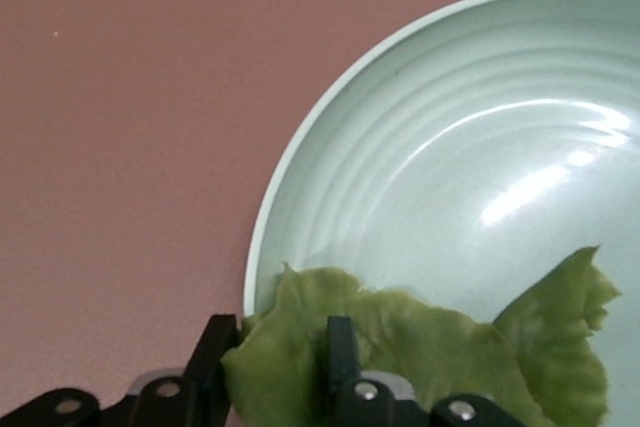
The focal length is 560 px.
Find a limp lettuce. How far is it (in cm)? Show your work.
Position in the image: (425, 364)
Endpoints: (224, 366), (597, 356)
Apparent span = √((597 − 224)² + (366 − 356)²) = 373 px
Real span ≈ 10.3 cm
Distance = focal length × real span / apparent span = 560 × 10.3 / 373 = 15.5 cm
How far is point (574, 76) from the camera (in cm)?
18.4
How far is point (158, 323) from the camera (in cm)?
18.5
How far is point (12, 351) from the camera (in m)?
0.187
